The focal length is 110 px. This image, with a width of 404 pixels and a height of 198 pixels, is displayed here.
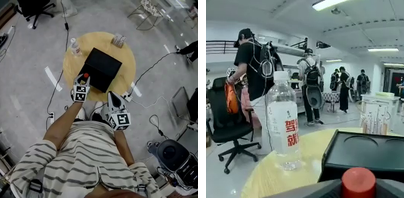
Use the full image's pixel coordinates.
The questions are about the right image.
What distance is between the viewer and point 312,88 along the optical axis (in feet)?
8.208

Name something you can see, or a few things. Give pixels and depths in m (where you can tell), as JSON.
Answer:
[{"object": "small bottle", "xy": [357, 192]}, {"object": "closed-looking box", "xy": [384, 156], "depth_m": 0.168}]

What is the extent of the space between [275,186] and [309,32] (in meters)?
4.569

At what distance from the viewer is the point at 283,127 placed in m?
0.254

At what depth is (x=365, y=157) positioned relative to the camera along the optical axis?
0.583 ft

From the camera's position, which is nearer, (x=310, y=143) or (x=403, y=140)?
(x=403, y=140)

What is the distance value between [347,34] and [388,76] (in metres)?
2.387

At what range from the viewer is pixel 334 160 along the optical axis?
0.186m

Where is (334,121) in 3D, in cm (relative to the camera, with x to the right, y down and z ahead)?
(74.1, 56.7, 287.3)

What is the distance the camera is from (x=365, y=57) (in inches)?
174.82

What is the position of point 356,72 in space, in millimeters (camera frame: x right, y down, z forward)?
(2131, -1273, 4767)

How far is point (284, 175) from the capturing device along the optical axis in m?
0.255

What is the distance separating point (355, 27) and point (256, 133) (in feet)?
12.932

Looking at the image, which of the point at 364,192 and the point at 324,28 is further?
the point at 324,28

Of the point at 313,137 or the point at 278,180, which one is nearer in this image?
the point at 278,180

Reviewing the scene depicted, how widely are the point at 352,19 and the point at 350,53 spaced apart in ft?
6.937

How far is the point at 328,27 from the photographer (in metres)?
3.863

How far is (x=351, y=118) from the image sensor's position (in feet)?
9.953
